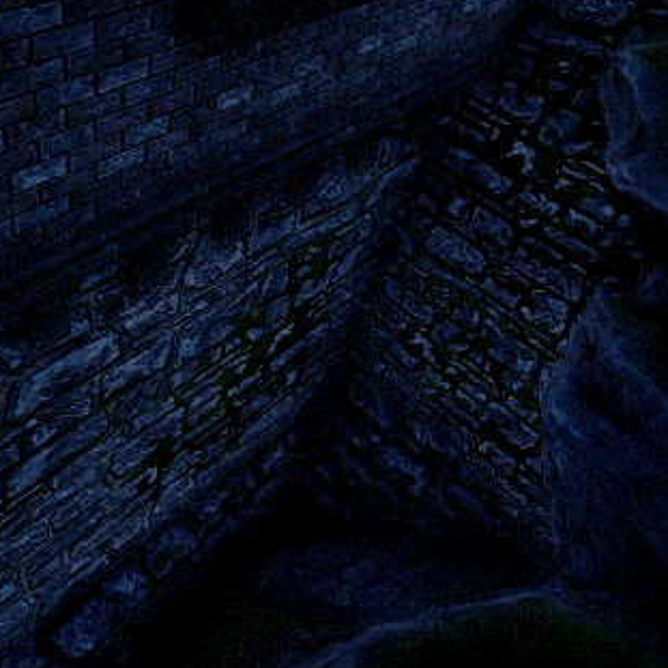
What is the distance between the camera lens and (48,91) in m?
3.16

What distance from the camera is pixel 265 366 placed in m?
9.82

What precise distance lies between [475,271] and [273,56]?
571 centimetres

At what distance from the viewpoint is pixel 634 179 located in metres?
4.61

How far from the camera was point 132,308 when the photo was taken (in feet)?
20.0

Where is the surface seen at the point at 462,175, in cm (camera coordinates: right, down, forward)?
(156, -207, 896)

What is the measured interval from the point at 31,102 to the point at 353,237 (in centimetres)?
631

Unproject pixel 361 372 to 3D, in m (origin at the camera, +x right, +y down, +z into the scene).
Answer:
(0.37, 0.58, 12.23)

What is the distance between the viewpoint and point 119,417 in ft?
24.1

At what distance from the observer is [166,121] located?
4026 mm

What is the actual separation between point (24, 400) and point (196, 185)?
8.48ft

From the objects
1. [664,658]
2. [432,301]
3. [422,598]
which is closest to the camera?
[664,658]

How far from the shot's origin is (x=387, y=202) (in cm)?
934

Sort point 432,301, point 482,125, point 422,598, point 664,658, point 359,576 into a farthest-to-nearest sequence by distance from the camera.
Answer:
point 359,576 → point 422,598 → point 432,301 → point 482,125 → point 664,658

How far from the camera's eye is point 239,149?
4857 mm

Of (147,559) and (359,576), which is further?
(359,576)

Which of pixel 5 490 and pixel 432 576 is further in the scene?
pixel 432 576

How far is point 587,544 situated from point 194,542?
7.41m

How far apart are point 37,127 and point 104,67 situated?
48cm

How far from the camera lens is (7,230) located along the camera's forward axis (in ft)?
11.7

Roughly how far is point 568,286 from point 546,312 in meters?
0.50

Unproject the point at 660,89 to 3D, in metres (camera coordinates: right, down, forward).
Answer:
(2.16, -1.70, 4.97)

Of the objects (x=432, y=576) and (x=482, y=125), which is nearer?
(x=482, y=125)
